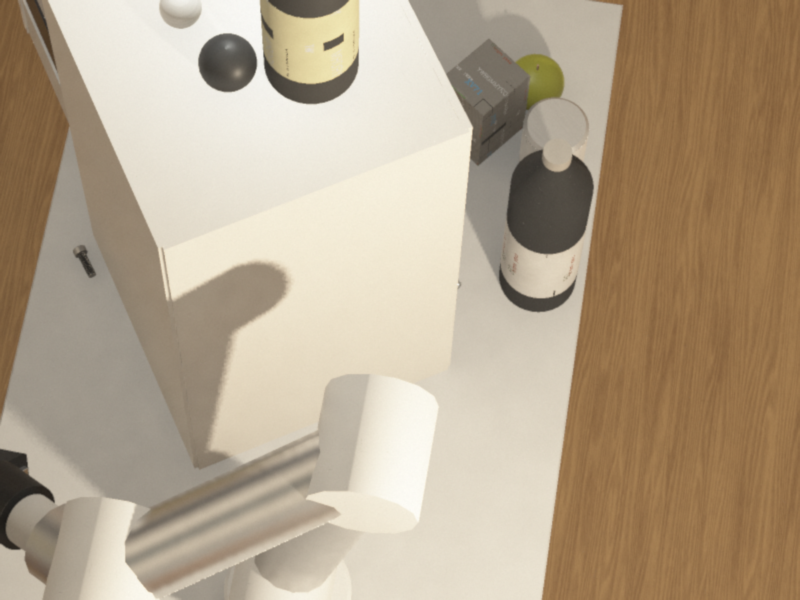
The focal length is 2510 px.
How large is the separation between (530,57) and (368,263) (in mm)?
547

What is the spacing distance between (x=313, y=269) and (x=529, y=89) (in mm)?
577

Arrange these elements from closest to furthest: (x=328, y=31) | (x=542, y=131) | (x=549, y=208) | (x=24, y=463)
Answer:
(x=328, y=31) → (x=24, y=463) → (x=549, y=208) → (x=542, y=131)

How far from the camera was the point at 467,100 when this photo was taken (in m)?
2.810

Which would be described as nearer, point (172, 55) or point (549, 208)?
point (172, 55)

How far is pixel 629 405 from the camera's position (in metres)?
3.771

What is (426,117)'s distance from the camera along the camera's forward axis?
229.7 cm

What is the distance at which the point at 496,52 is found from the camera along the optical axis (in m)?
2.836

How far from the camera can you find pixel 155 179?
226.6 centimetres

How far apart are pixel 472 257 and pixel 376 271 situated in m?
0.401

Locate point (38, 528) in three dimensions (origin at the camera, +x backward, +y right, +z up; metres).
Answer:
(-2.291, -0.330, -0.208)

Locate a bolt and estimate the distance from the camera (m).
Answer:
(84, 260), 2.846 m

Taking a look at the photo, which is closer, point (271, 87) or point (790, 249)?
point (271, 87)

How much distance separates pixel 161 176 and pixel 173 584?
1.204 feet

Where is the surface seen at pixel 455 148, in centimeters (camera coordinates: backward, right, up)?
(-230.9, 5.1, 13.9)

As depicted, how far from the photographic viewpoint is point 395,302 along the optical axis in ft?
8.447

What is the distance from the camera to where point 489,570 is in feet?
8.918

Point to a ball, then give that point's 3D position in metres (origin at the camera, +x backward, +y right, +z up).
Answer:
(227, 62), at (-2.258, -0.155, 0.213)

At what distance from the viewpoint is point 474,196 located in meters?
2.901
